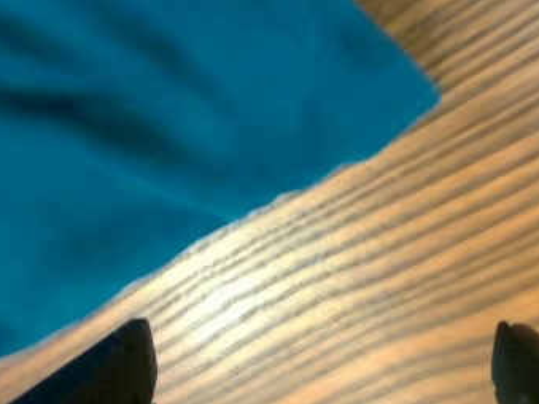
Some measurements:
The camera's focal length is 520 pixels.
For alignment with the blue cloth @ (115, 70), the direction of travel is left.
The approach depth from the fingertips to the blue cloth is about 65 mm.
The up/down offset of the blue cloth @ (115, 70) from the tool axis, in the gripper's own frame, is 34 mm up.
